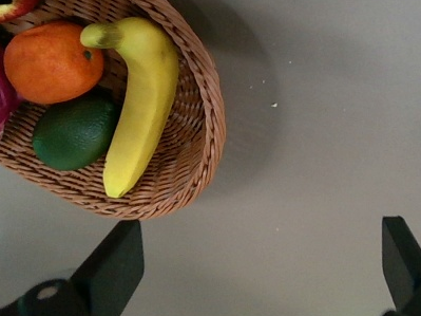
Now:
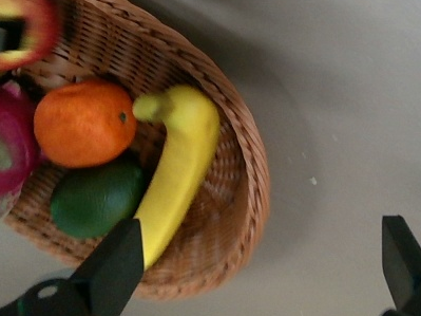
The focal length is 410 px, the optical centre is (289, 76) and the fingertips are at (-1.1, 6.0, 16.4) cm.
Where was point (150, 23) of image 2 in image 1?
out of view
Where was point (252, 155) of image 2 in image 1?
[204, 79]
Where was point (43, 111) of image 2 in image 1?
[10, 52]
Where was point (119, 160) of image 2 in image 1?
[89, 95]
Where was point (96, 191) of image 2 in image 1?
[71, 125]
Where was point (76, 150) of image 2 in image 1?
[45, 87]
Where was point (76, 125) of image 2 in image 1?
[41, 63]
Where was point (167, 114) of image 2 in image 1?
[116, 42]
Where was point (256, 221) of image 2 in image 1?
[215, 140]
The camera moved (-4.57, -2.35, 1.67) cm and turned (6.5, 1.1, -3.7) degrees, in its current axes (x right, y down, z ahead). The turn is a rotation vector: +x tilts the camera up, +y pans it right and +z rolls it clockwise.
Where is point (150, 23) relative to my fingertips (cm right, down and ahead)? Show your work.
Match in image 1: out of view, so can't triangulate
Depth ≈ 28.6 cm
Right of the camera = (x - centre x) × depth / focal length = (150 - 289) × 28.6 / 410 = -9.7 cm
Down from the camera = (y - centre y) × depth / focal length = (23 - 76) × 28.6 / 410 = -3.7 cm
From the fingertips = (right, down, depth) - fingertips = (-9.7, -3.7, 28.6) - (-1.1, 6.0, 16.4) = (-8.6, -9.7, 12.2) cm
Between the fingers? no
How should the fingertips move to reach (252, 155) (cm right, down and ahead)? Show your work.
Match in image 1: (204, 79)
Lens distortion: small
Corrected for the turn = (204, 79) rotated by (-6.5, -1.1, 3.7) degrees = (194, 120)
Disparity in x = 194 - 252 = -58 px
Pixels from centre = 194 - 289 = -95 px
Depth = (focal length × move right - pixels from centre × move ahead) / disparity = (410 × (-4.57) - (-95) × 1.67) / (-58) = (-1873.7 - (-158.65)) / (-58) = -1715.05 / (-58) = 29.6 cm
Right of the camera = (x - centre x) × depth / focal length = (252 - 289) × 29.6 / 410 = -2.7 cm
Down from the camera = (y - centre y) × depth / focal length = (155 - 76) × 29.6 / 410 = 5.7 cm
From the fingertips = (right, down, depth) - fingertips = (-2.7, 5.7, 29.6) - (-1.1, 6.0, 16.4) = (-1.6, -0.3, 13.2) cm
Between the fingers? no
